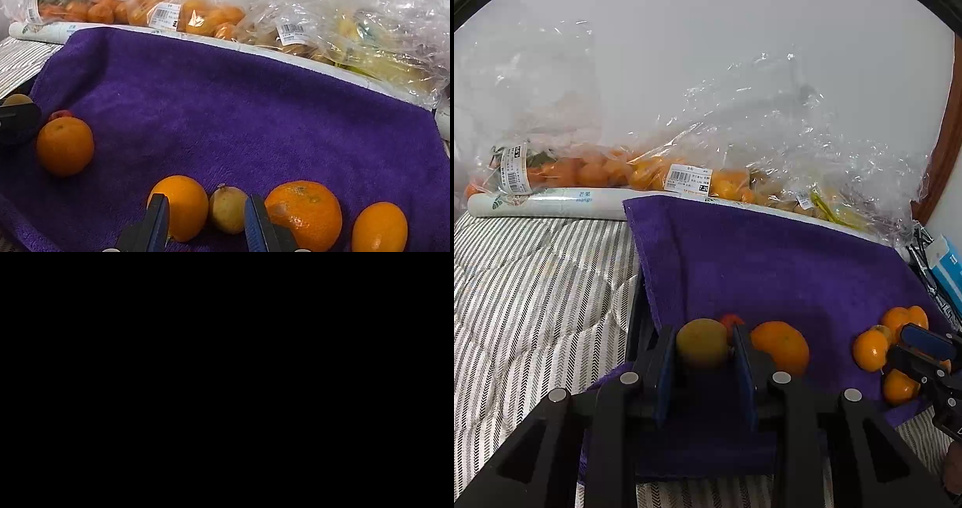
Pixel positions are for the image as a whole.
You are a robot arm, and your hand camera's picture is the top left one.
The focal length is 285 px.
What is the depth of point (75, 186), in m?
0.17
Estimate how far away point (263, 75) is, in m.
0.23
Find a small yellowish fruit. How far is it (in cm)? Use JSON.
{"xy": [228, 209], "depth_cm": 13.8}
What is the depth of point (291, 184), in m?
0.14
